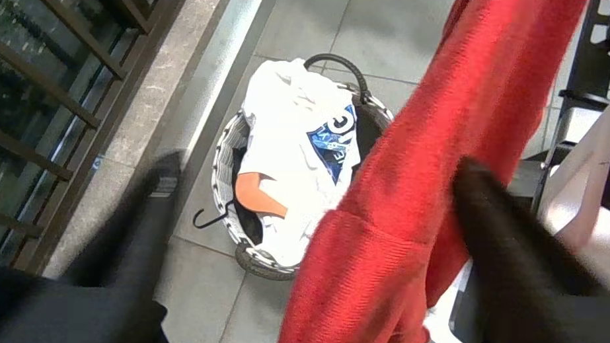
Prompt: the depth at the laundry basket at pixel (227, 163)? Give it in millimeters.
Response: approx. 843 millimeters

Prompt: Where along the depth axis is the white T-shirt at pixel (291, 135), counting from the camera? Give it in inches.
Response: approx. 31.6 inches

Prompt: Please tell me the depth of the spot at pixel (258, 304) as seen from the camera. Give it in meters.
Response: approx. 1.039 meters

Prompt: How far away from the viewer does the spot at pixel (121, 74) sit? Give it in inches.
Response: approx. 36.5 inches

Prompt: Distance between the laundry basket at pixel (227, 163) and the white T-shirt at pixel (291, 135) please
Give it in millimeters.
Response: approx. 144 millimeters

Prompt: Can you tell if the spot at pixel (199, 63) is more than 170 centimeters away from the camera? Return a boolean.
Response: false

